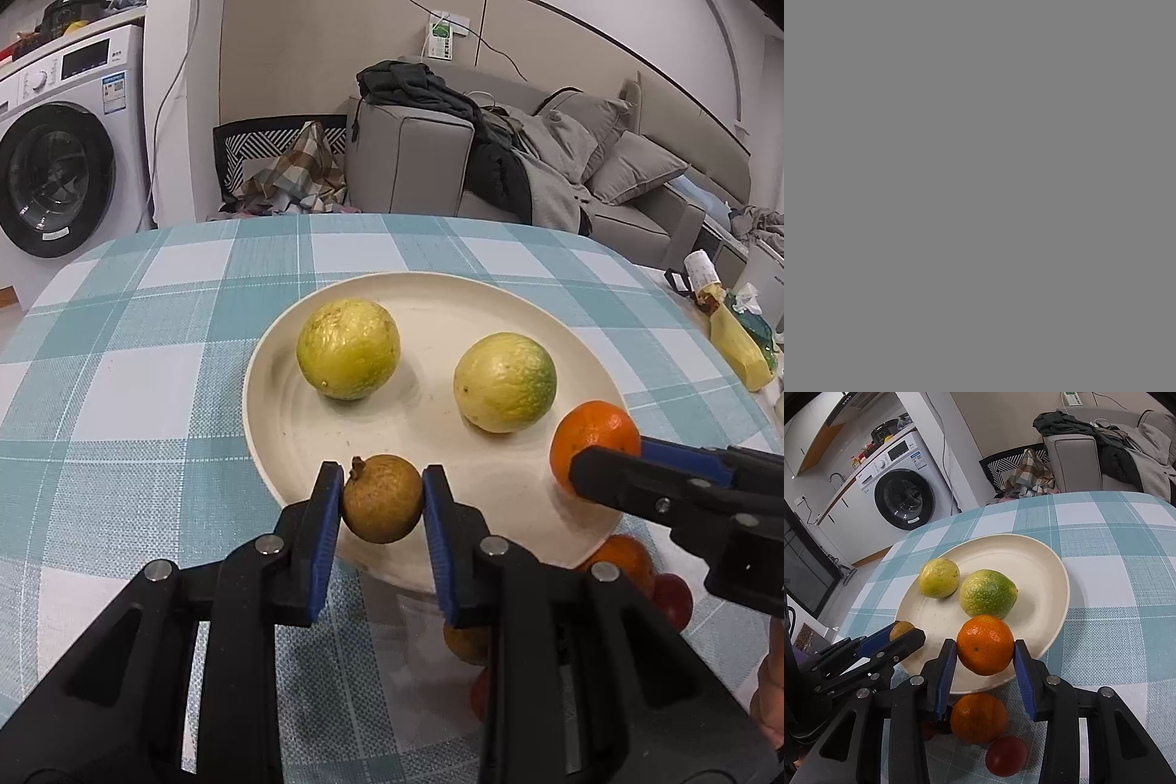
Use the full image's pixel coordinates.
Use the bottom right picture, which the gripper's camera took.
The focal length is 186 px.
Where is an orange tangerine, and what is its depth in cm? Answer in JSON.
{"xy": [984, 645], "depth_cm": 11.0}
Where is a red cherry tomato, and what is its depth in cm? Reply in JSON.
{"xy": [1007, 755], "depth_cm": 8.6}
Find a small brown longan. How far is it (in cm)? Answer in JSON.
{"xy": [901, 629], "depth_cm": 16.2}
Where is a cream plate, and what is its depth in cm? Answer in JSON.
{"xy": [1036, 555], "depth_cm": 19.8}
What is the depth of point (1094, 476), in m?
0.551
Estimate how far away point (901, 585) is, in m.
0.307
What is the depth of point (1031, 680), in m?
0.078
